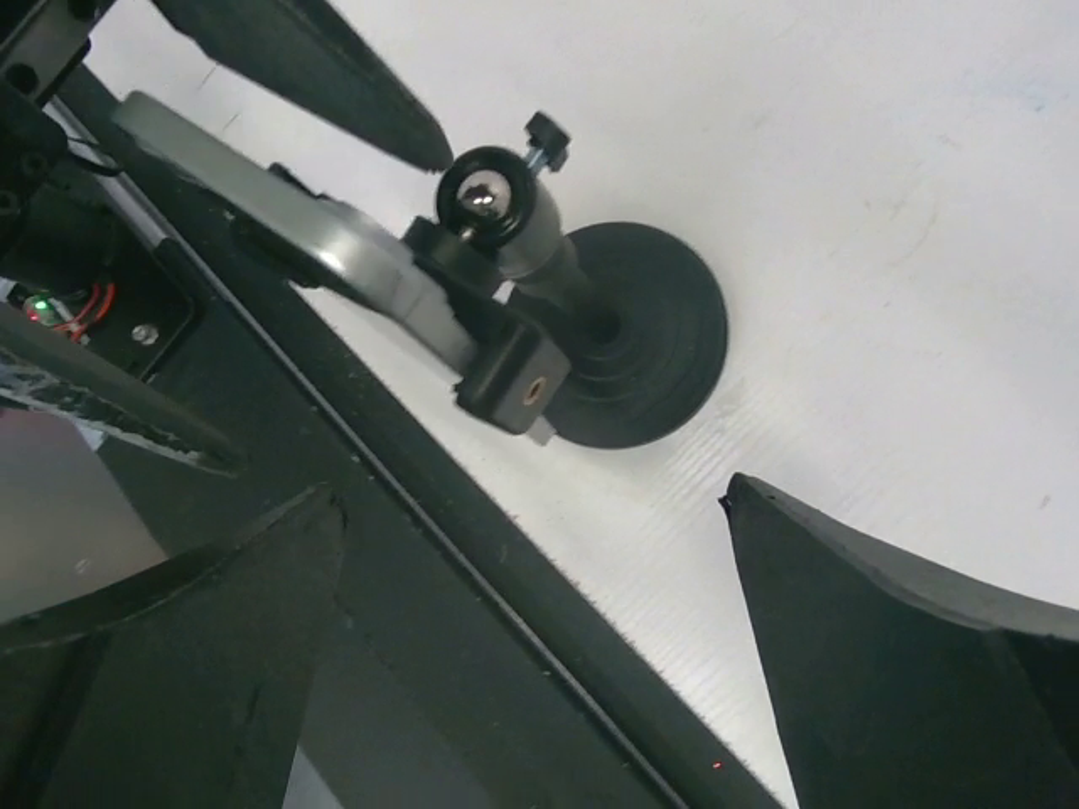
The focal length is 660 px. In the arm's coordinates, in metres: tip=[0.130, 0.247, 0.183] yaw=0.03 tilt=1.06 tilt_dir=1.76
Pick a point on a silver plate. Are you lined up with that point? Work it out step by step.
Silver plate: pixel (289, 209)
Going straight down, the gripper lands at: (645, 503)
Gap right in the picture ≈ -0.033 m
Gap up in the picture ≈ 0.051 m
Picture right, in the arm's axes = (cos(yaw), sin(yaw)) = (cos(0.03), sin(0.03)) = (1.000, 0.030)
Picture up, in the arm's axes = (-sin(yaw), cos(yaw)) = (-0.030, 1.000)
Move = gap right × picture right + gap up × picture up = -0.033 × (1.000, 0.030) + 0.051 × (-0.030, 1.000) = (-0.035, 0.050) m
Goal = tip + move = (0.130, 0.247) + (-0.035, 0.050) = (0.095, 0.297) m
Distance to move = √((-0.035)² + 0.050²) = 0.061 m
Lined up (within 0.02 m)? 0.061 ≥ 0.02, so no
